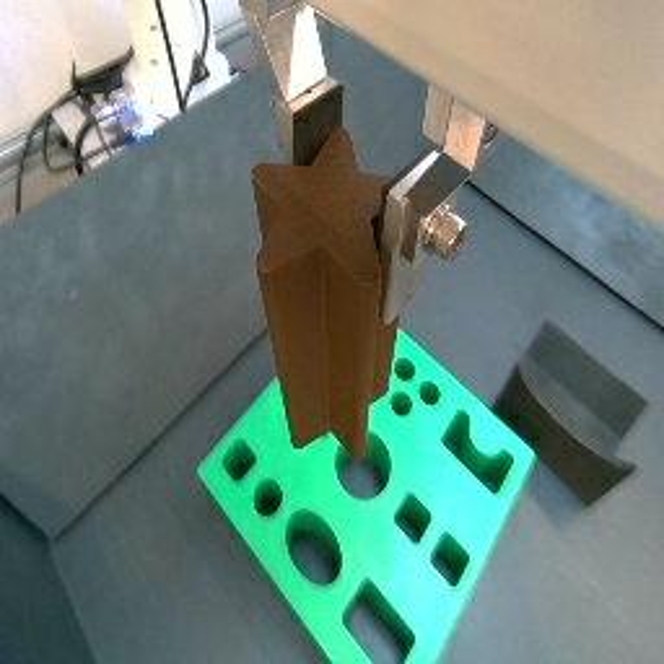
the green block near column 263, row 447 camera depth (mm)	396
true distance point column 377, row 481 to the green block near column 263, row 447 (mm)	126
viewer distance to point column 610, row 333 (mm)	525
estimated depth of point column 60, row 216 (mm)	362
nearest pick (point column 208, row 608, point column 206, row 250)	point column 208, row 608
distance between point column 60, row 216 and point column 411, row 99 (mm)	502
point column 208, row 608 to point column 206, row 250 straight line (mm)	280
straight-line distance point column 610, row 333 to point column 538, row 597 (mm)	291
